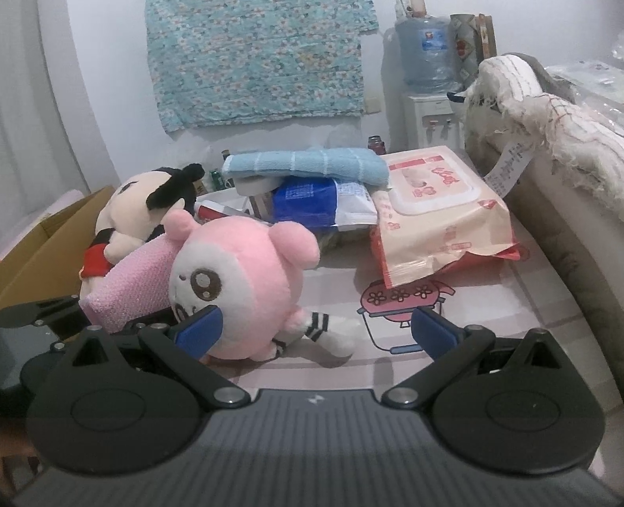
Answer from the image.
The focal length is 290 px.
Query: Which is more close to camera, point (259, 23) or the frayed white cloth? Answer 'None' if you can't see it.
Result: The frayed white cloth.
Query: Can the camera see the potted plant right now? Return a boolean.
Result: False
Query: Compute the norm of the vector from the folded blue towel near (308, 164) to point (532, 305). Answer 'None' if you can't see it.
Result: Approx. 24.7 centimetres.
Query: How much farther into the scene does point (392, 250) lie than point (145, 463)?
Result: Approx. 20.5 centimetres.
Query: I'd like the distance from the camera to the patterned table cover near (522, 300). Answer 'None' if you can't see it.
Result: Approx. 20.9 centimetres.
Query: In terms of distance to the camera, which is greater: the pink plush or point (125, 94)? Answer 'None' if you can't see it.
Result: Point (125, 94).
